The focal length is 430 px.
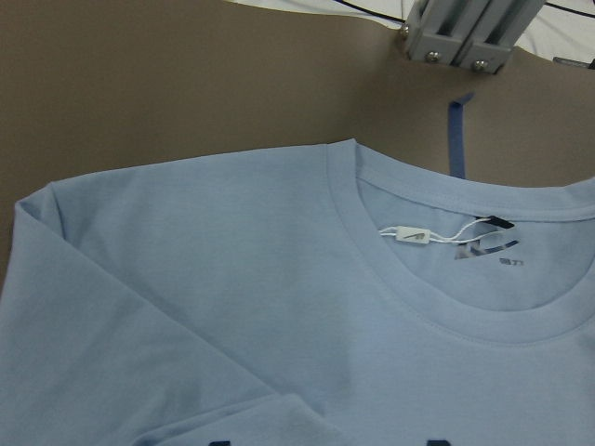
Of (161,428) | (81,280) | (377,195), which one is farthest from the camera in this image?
(377,195)

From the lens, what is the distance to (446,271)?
236 millimetres

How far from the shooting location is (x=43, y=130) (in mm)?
239

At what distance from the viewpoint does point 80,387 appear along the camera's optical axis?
19.0cm

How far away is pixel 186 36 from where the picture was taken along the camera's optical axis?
279mm

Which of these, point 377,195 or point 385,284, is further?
point 377,195

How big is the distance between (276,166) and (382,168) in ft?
0.208

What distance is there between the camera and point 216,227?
229 mm

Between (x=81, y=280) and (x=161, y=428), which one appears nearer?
(x=161, y=428)

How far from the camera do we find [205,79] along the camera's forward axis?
268mm

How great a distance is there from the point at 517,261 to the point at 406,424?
0.112 m

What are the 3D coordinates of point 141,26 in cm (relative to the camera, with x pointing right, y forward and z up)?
(-10.1, 27.8, 12.8)

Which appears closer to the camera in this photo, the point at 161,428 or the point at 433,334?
the point at 161,428

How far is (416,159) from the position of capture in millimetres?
264

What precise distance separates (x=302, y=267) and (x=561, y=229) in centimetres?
15.8

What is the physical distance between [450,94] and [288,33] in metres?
0.116

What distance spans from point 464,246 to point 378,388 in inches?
3.70

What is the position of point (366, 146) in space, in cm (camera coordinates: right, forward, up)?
(4.2, 26.3, 4.8)

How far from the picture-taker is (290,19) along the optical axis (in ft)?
0.976

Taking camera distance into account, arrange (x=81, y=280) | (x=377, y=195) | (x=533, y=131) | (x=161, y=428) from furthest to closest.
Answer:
(x=533, y=131) > (x=377, y=195) > (x=81, y=280) > (x=161, y=428)

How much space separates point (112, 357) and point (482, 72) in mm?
289

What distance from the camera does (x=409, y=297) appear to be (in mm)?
227

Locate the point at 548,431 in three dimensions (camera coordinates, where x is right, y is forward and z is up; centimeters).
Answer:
(12.1, 20.9, -10.0)
